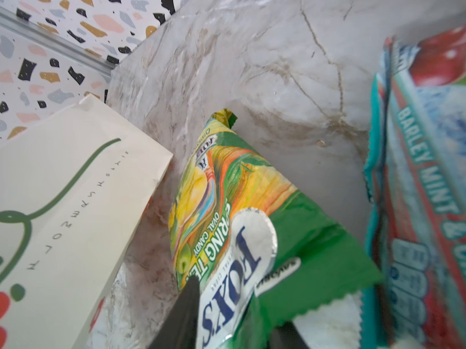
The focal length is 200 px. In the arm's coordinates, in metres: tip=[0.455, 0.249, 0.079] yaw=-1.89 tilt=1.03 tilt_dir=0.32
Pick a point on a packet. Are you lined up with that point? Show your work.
Packet: pixel (273, 258)
Going straight down, the gripper lands at: (226, 284)
Error right in the picture ≈ 0.028 m
Error up in the picture ≈ 0.013 m
Picture right, in the arm's axes = (cos(yaw), sin(yaw)) = (cos(-1.89), sin(-1.89)) = (-0.314, -0.949)
Picture up, in the arm's axes = (-sin(yaw), cos(yaw)) = (0.949, -0.314)
Move = error right × picture right + error up × picture up = 0.028 × (-0.314, -0.949) + 0.013 × (0.949, -0.314) = (0.004, -0.031) m
New position = tip + move = (0.455, 0.249) + (0.004, -0.031) = (0.459, 0.218) m
Distance to move = √(0.004² + (-0.031)²) = 0.031 m
Lined up (within 0.02 m)? 0.031 ≥ 0.02, so no
